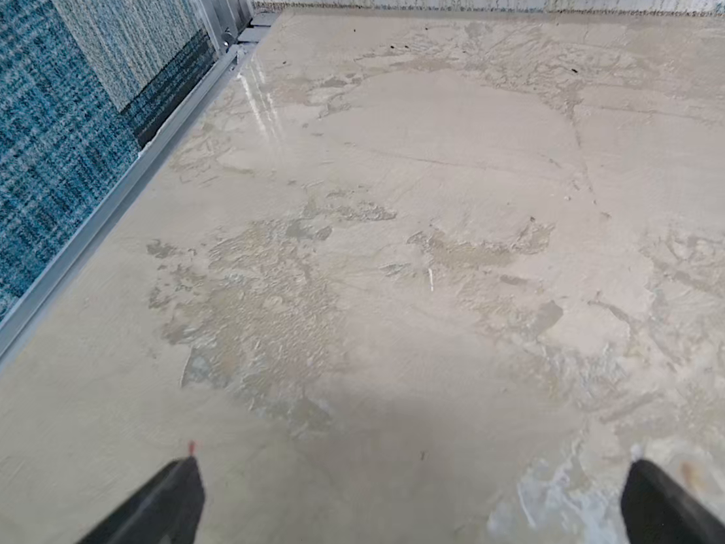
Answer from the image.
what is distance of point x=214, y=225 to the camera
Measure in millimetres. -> 258 millimetres
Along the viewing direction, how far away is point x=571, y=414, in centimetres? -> 17.0 centimetres
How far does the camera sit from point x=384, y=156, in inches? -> 10.6 inches
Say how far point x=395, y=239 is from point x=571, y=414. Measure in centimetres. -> 11.3 centimetres
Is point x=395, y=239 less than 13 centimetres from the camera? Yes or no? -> no
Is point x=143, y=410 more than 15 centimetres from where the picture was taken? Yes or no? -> yes
